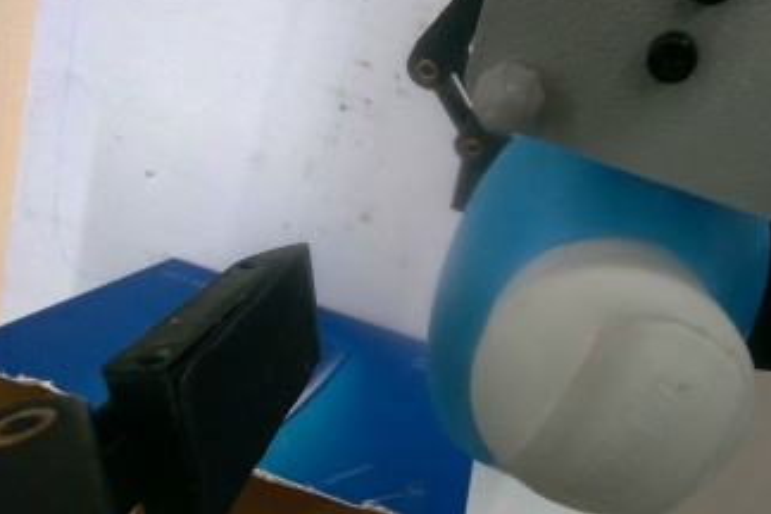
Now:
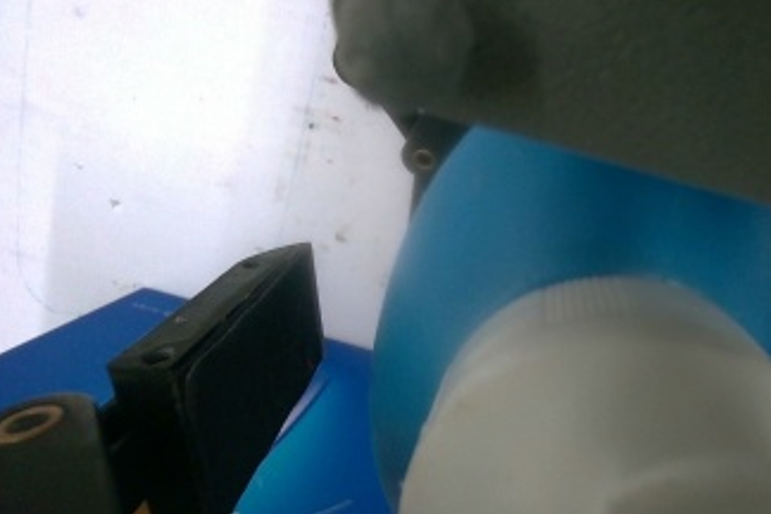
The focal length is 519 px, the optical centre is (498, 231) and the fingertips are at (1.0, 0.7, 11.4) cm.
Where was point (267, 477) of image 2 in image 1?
[292, 436]
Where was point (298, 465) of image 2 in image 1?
[320, 430]
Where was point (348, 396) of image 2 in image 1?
[367, 370]
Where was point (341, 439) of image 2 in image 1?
[360, 409]
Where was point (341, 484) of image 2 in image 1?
[362, 449]
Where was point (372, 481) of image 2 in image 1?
[395, 442]
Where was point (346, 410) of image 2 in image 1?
[365, 383]
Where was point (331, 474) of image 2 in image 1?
[352, 440]
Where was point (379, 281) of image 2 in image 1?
[401, 262]
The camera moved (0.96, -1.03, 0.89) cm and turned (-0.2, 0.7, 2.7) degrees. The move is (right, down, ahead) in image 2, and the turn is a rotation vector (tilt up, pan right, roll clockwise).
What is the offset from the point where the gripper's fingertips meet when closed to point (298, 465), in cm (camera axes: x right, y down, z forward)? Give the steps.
Same point in image 1: (320, 430)
Lens distortion: small
Without the rotation = (320, 430) rotated by (0.2, -0.7, -2.7) degrees = (323, 437)
Disparity in y = 437 - 465 = -28 px
Pixels from centre = 437 - 231 = 206 px
Depth = (focal length × move down - pixels from centre × move ahead) / disparity = (519 × (-1.03) - 206 × 0.89) / (-28) = (-534.57 - 183.34) / (-28) = -717.91 / (-28) = 25.6 cm
Right of the camera ≈ -9.9 cm
Down from the camera ≈ 11.7 cm
Offset = (right, down, depth) - fingertips = (-9.9, 11.7, 25.6) - (1.0, 0.7, 11.4) = (-10.9, 11.0, 14.2) cm
Between the fingers? no
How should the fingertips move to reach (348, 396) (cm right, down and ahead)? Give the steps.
Same point in image 1: (367, 370)
Lens distortion: small
Without the rotation = (367, 370) rotated by (0.2, -0.7, -2.7) degrees = (367, 375)
Disparity in y = 375 - 396 = -21 px
Pixels from centre = 375 - 231 = 144 px
Depth = (focal length × move down - pixels from centre × move ahead) / disparity = (519 × (-1.03) - 144 × 0.89) / (-21) = (-534.57 - 128.16) / (-21) = -662.73 / (-21) = 31.6 cm
Right of the camera = (x - centre x) × depth / focal length = (348 - 498) × 31.6 / 519 = -9.1 cm
Down from the camera = (y - centre y) × depth / focal length = (396 - 231) × 31.6 / 519 = 10.0 cm
Offset = (right, down, depth) - fingertips = (-9.1, 10.0, 31.6) - (1.0, 0.7, 11.4) = (-10.1, 9.3, 20.2) cm
Between the fingers? no
